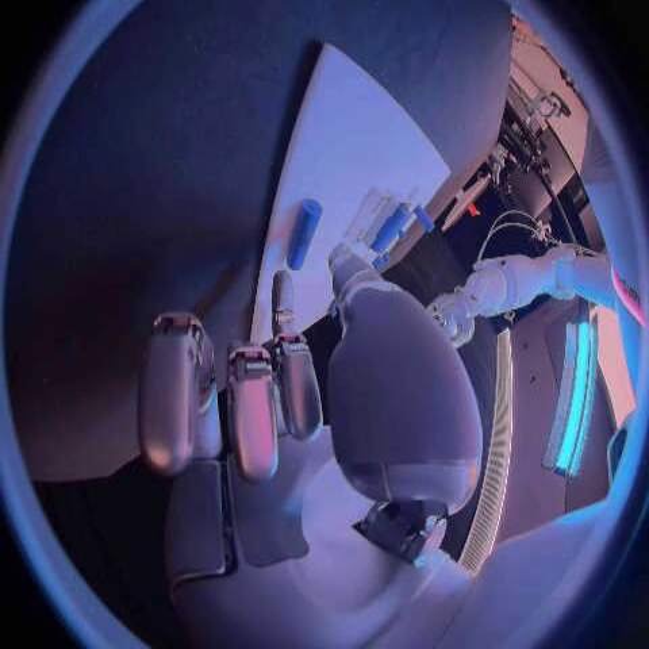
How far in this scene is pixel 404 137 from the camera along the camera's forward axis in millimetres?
119

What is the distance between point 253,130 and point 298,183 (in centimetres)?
4.2

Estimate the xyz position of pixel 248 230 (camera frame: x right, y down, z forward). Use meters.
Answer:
(-0.047, -0.050, 0.109)

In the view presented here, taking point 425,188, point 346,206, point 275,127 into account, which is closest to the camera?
point 275,127

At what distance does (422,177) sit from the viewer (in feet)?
0.675

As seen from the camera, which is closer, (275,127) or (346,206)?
(275,127)

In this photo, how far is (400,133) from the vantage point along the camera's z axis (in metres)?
0.112

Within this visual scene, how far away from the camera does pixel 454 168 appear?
25.9 centimetres

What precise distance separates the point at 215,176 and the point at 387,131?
126mm

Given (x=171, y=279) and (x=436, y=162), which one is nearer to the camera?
(x=171, y=279)

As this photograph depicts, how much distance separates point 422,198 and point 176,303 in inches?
14.77

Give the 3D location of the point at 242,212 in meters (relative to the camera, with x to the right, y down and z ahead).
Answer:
(-0.046, -0.053, 0.096)

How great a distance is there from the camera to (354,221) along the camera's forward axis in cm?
18.8

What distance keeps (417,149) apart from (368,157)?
83 millimetres

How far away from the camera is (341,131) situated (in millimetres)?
86

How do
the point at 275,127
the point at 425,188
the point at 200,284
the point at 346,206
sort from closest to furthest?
the point at 275,127, the point at 200,284, the point at 346,206, the point at 425,188

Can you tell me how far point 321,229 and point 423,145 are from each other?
0.475 feet

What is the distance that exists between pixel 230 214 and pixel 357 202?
0.404ft

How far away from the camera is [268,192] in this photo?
0.097 meters

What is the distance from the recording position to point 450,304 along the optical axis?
0.373m

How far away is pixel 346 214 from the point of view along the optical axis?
167mm

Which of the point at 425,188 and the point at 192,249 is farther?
the point at 425,188

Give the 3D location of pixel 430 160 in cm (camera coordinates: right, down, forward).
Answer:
(14.9, -17.6, 17.8)
